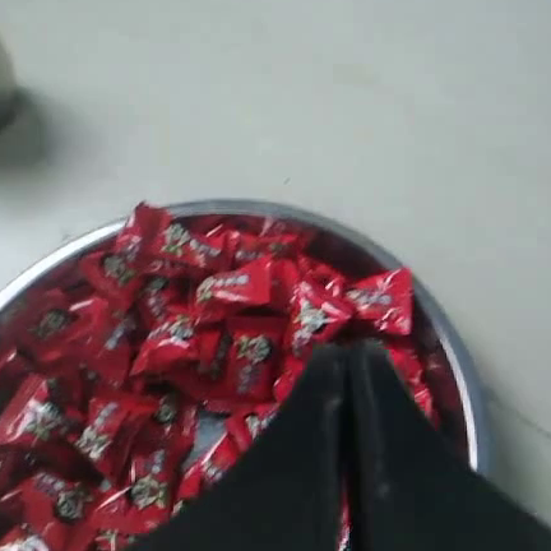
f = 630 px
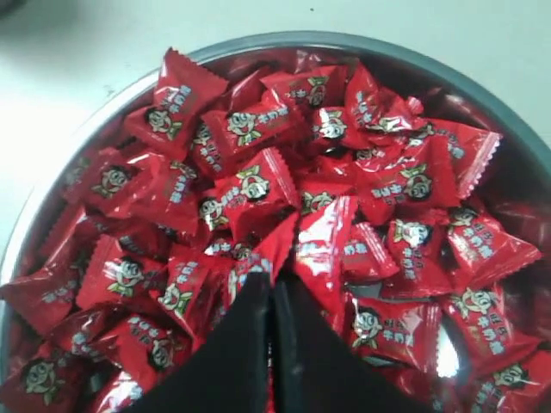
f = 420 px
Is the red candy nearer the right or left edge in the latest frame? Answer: Right.
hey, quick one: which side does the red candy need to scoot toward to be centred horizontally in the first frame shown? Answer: Left.
